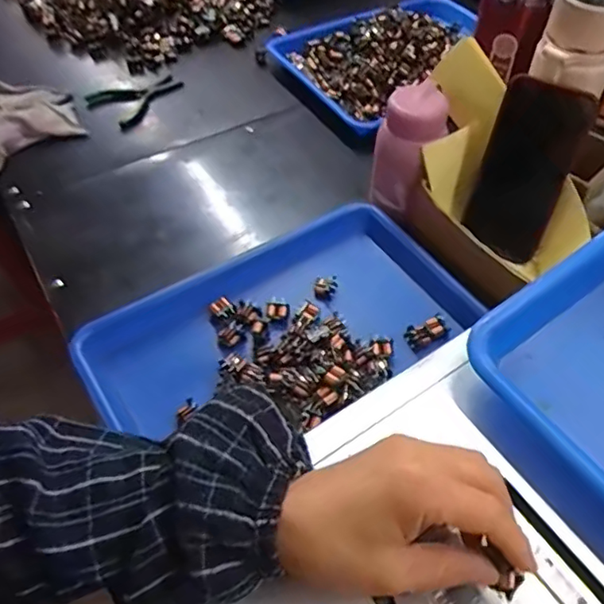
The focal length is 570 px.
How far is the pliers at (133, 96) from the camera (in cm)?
77.0
